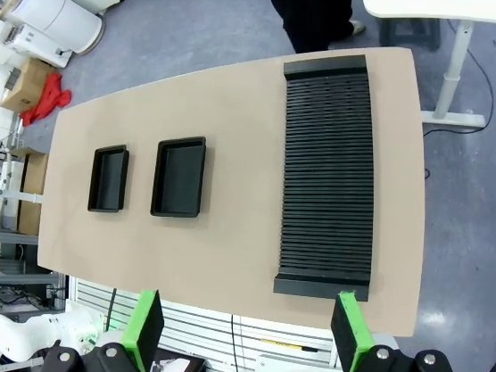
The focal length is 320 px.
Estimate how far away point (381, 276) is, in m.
0.554
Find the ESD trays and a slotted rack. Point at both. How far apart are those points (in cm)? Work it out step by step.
ESD trays: at (179, 177), depth ≈ 77.3 cm
Slotted rack: at (326, 175), depth ≈ 60.1 cm
Difference across the image ≈ 31.6 cm
Depth difference = 77.3 − 60.1 = 17.2 cm
Total distance = √(difference across the image² + depth difference²) = √(31.6² + 17.2²) = 36.0 cm
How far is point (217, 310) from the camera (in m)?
0.693
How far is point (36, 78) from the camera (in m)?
2.443
